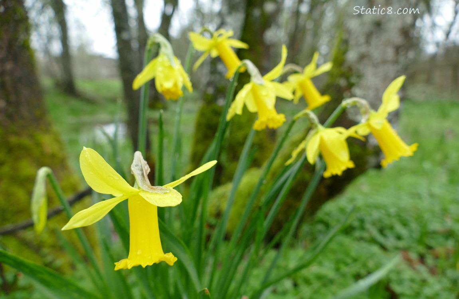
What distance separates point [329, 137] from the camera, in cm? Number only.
21.1
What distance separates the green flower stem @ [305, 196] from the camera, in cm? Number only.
25.1
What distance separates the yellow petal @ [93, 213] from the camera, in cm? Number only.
14.6
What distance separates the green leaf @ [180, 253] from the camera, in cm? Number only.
16.9
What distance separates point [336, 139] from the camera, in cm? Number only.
20.9
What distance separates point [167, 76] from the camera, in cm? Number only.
21.2
